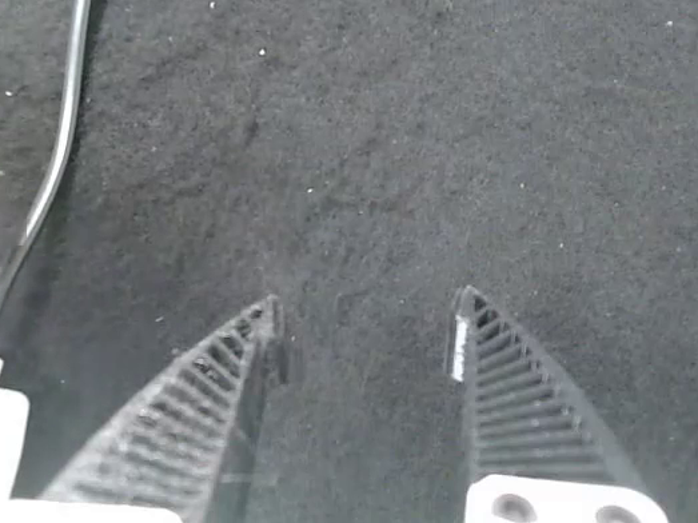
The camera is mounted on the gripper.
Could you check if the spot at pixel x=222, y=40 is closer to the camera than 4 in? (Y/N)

N

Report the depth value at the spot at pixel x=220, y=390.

4.0 in

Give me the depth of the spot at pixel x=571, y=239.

6.5 in

